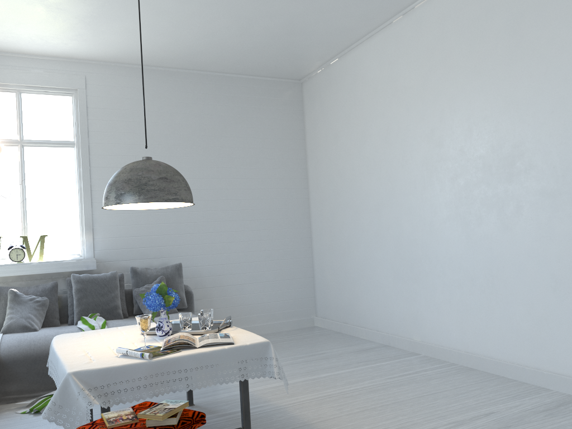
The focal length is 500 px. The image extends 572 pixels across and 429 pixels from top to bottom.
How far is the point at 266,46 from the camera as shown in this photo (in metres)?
6.05

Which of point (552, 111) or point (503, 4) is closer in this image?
point (552, 111)

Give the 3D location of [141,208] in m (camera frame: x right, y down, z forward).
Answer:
(-1.04, -0.11, 3.56)

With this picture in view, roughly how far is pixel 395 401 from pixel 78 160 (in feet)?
15.1

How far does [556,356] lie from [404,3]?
144 inches

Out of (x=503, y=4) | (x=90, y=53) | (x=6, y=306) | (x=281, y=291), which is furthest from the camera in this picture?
(x=281, y=291)

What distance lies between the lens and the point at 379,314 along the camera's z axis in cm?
596

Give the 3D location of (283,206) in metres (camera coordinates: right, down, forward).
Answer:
(-0.04, -0.24, 7.25)

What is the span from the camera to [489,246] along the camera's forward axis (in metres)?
4.44

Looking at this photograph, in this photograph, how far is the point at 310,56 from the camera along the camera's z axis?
6473mm

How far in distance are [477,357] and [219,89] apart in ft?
15.5

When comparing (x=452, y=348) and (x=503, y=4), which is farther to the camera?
(x=452, y=348)

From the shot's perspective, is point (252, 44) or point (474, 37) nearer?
point (474, 37)

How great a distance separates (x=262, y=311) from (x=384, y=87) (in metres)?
3.43

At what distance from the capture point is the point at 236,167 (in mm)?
6959

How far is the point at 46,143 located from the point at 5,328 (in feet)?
7.43

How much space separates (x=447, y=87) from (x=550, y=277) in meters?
2.04

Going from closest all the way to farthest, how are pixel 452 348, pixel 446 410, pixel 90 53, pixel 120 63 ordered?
pixel 446 410, pixel 452 348, pixel 90 53, pixel 120 63

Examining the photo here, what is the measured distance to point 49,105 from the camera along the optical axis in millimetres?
6029

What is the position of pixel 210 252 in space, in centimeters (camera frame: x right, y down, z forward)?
(-102, 39, 674)

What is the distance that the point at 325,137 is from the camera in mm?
6922

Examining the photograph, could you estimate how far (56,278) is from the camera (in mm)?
5897

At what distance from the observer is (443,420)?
3412 millimetres
